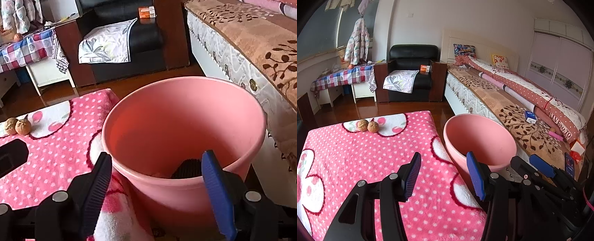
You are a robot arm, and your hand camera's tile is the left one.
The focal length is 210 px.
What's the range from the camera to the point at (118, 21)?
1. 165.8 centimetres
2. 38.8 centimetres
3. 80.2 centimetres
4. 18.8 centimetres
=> 1
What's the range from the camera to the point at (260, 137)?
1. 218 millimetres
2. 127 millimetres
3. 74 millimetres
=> 1
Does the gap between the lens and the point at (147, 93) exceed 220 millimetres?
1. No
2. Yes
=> 2
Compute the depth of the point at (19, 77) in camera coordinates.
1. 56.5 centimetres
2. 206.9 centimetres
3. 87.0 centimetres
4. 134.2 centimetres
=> 2
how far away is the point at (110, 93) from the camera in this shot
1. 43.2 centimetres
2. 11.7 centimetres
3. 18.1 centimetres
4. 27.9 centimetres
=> 1
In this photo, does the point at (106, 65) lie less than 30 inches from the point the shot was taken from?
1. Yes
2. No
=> 2
